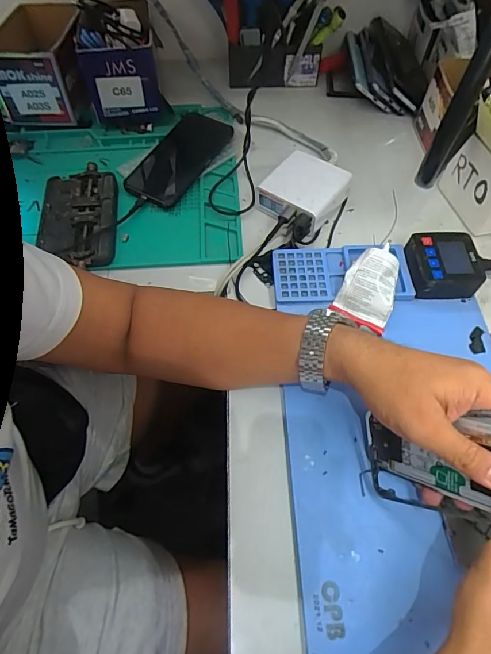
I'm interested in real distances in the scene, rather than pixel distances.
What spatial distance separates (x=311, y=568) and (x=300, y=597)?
0.87 inches

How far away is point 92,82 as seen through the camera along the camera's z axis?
559 millimetres

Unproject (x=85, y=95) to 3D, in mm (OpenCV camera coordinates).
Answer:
(-232, -335, 603)

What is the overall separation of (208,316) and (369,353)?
0.486ft

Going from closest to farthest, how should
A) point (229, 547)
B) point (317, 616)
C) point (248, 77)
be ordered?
point (317, 616) → point (229, 547) → point (248, 77)

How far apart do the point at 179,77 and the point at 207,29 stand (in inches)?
3.39

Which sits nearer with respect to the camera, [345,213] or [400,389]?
[400,389]

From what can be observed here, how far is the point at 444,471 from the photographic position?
0.319 metres

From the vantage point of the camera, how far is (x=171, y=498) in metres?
1.075

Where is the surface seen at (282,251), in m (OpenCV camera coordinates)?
(0.041, -0.086, 0.473)

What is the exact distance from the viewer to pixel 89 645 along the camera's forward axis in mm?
448

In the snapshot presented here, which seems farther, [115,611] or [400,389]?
[115,611]

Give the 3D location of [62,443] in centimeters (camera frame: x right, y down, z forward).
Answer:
(-22.5, 14.4, 51.4)

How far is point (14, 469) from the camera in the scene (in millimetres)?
436

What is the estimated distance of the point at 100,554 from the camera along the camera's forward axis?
0.514 meters

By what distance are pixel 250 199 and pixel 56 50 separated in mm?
324

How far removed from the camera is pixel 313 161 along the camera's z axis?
0.525 meters

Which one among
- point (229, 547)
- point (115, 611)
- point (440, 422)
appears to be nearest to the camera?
point (440, 422)

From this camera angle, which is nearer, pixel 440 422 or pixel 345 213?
pixel 440 422

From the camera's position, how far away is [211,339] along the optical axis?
0.374 metres

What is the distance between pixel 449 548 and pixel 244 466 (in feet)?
0.586

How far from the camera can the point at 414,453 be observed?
334 millimetres
